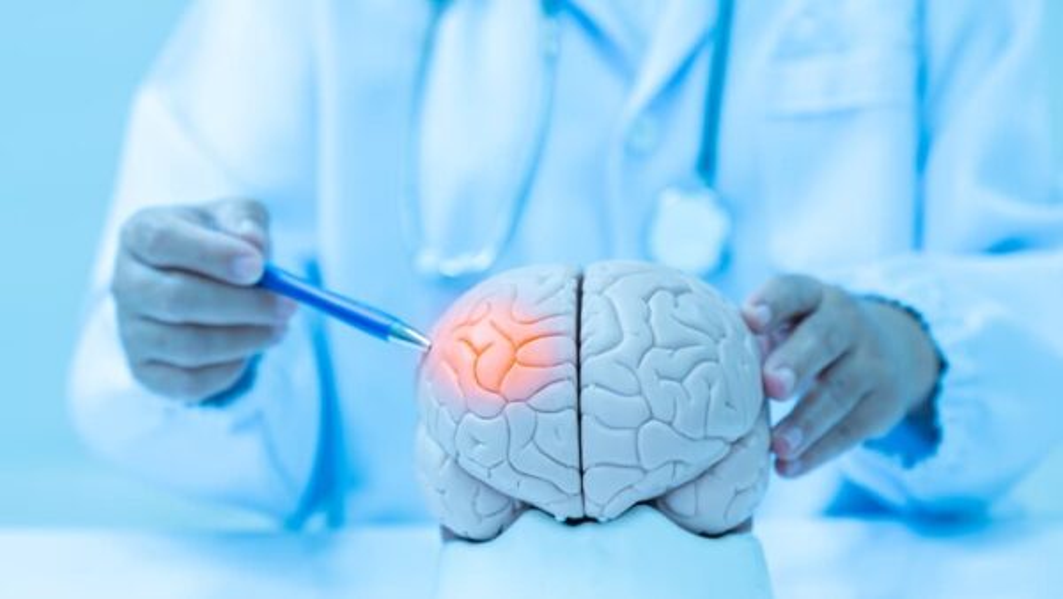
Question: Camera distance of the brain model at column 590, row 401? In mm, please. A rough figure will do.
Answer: 759 millimeters

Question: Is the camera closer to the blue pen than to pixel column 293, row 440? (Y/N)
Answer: Y

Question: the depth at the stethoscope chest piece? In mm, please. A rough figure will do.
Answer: 1033 millimeters

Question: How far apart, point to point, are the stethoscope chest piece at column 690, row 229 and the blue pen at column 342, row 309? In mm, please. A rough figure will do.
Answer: 247 millimeters

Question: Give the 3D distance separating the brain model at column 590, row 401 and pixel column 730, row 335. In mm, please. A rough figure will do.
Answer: 67 millimeters

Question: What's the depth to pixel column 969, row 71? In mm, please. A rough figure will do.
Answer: 1072 millimeters

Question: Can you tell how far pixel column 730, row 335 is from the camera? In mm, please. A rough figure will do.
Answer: 789 millimeters

